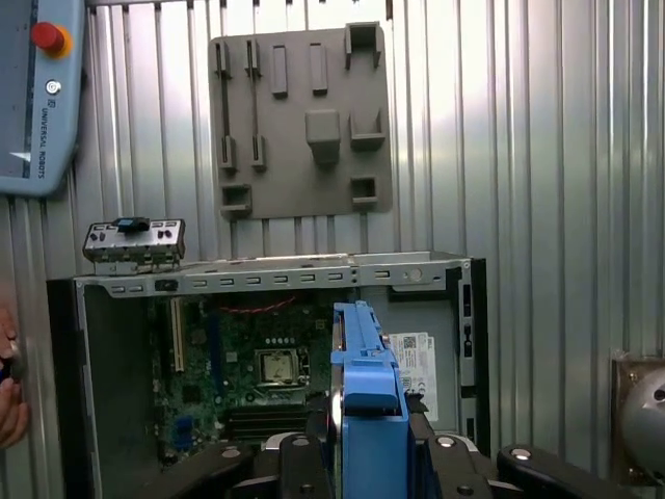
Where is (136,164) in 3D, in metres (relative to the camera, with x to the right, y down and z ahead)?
(-0.241, -0.111, 0.503)

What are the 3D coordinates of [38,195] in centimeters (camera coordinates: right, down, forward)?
(-34.2, -6.8, 47.4)

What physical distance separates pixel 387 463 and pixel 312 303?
360mm

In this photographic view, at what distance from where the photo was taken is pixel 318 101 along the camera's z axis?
0.483 meters

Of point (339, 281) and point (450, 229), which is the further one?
point (450, 229)

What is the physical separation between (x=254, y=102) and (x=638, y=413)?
581mm

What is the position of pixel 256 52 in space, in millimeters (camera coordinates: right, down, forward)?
(-86, -229, 464)

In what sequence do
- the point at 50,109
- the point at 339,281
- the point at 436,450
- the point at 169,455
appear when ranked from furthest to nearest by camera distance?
the point at 169,455
the point at 50,109
the point at 339,281
the point at 436,450

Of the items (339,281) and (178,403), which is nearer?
(339,281)

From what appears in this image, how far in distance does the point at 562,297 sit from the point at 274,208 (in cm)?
36.7

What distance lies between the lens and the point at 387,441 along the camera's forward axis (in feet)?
0.428

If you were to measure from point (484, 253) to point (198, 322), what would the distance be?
0.354 meters

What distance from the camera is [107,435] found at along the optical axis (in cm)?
36.8

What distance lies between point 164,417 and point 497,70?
22.87 inches

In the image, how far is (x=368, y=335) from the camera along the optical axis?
20.0 cm

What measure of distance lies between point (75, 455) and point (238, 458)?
0.329 m

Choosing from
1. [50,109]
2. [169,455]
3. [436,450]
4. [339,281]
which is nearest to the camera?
[436,450]

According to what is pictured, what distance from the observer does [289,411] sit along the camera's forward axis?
0.493 metres

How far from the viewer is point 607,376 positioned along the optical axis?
50.2 centimetres

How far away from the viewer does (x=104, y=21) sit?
0.493 meters

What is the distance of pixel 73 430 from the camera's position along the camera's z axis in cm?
34.2

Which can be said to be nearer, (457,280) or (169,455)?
(457,280)

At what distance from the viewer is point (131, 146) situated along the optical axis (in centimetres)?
50.2
